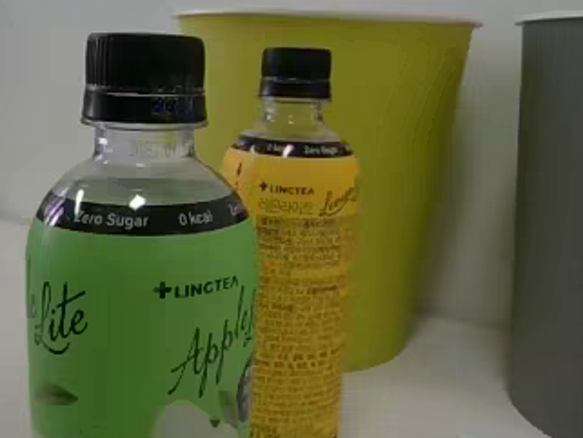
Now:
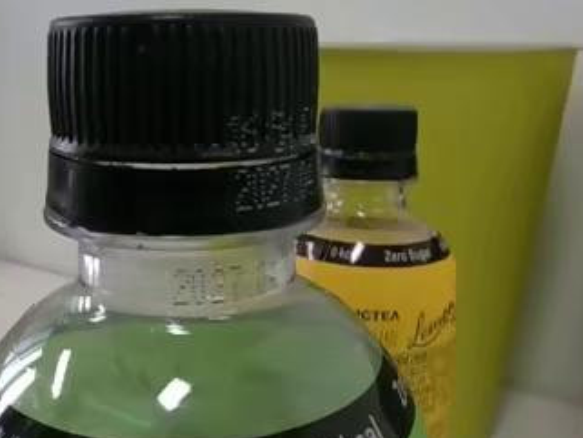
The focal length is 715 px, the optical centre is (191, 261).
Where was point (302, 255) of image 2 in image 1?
[245, 150]
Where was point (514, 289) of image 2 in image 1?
[423, 217]
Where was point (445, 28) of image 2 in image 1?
[379, 9]
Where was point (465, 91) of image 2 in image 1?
[380, 51]
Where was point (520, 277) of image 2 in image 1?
[427, 207]
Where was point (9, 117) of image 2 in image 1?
out of view
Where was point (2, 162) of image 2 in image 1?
out of view
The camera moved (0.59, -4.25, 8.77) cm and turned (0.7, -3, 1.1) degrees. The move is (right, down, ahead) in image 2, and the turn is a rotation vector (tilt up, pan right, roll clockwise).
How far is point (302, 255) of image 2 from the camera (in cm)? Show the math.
Match in image 1: (245, 150)
Lens distortion: small
Corrected for the turn = (245, 150) rotated by (-0.7, 3, -1.1) degrees = (281, 157)
Shift in y = 157 − 255 = -98 px
Pixels from centre = 157 − 261 = -104 px
Depth = (focal length × move down − pixels from centre × move ahead) ÷ shift = (715 × (-4.25) − (-104) × 8.77) ÷ (-98) = (-3038.75 − (-912.08)) ÷ (-98) = -2126.67 ÷ (-98) = 21.7 cm
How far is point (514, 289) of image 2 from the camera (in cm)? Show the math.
Match in image 1: (423, 217)
Lens distortion: small
Corrected for the turn = (423, 217) rotated by (-0.7, 3, -1.1) degrees = (464, 220)
Shift in y = 220 − 289 = -69 px
Pixels from centre = 220 − 261 = -41 px
Depth = (focal length × move down − pixels from centre × move ahead) ÷ shift = (715 × (-4.25) − (-41) × 8.77) ÷ (-69) = (-3038.75 − (-359.57)) ÷ (-69) = -2679.18 ÷ (-69) = 38.8 cm
